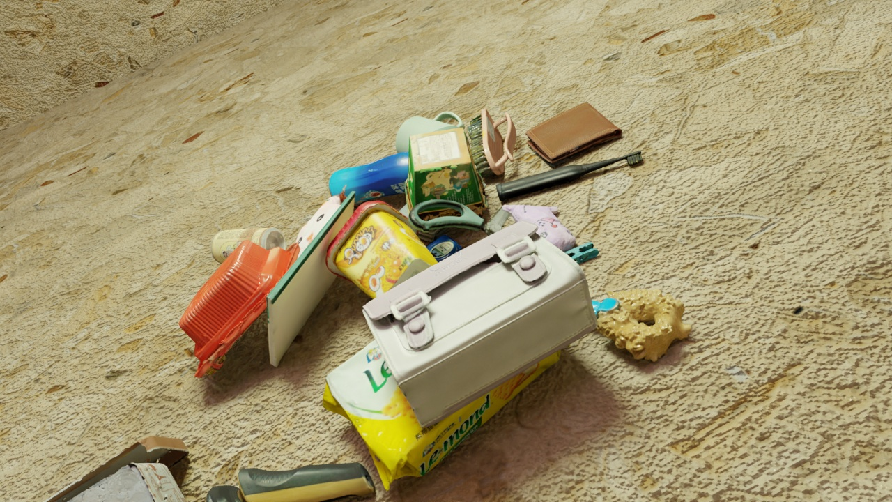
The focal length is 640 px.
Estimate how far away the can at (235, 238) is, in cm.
104.5
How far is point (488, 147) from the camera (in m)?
1.002
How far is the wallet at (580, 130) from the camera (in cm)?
101.0
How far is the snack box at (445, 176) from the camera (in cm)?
90.7
